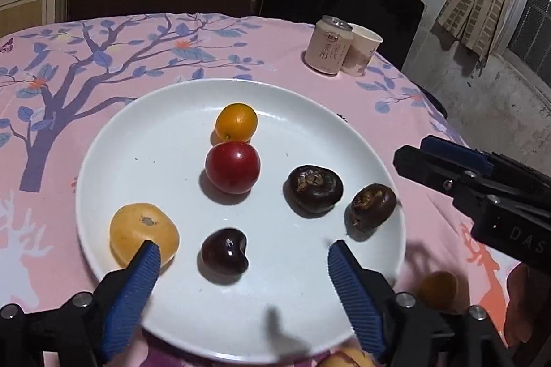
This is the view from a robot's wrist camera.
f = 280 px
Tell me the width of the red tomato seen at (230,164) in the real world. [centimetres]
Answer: I'd estimate 4 centimetres.
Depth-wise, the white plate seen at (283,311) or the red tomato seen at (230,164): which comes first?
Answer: The white plate is nearer.
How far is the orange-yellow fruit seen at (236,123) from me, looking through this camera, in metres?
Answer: I'd say 0.23 metres.
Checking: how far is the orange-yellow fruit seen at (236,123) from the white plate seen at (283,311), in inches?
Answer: Just about 6 inches.
